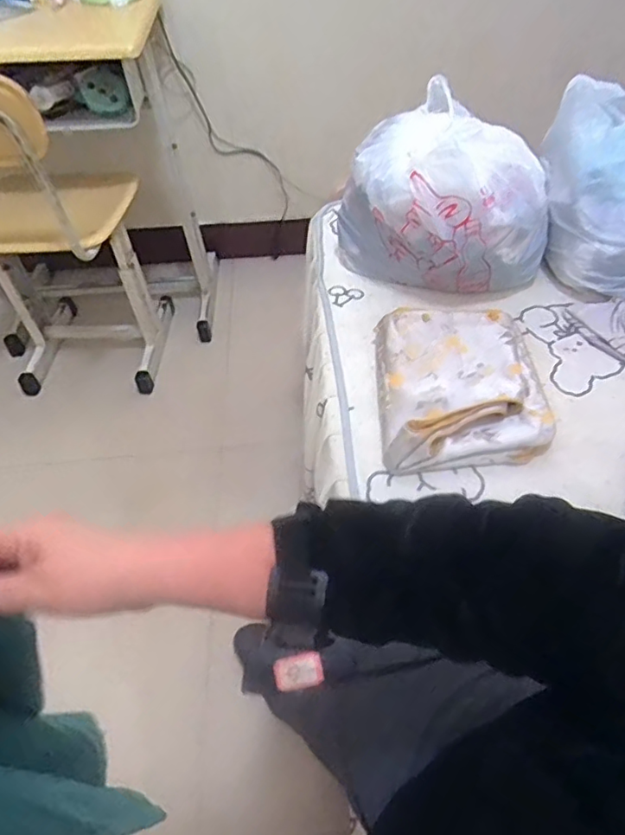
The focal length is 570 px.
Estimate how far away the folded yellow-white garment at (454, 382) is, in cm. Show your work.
Endpoints: (379, 413), (553, 413)
Physical size ≈ 25.3 cm
Size in the image = 553 − 379 = 174 px
Distance from the camera = focal length × physical size ÷ size in the image = 570 × 25.3 ÷ 174 = 82.9 cm
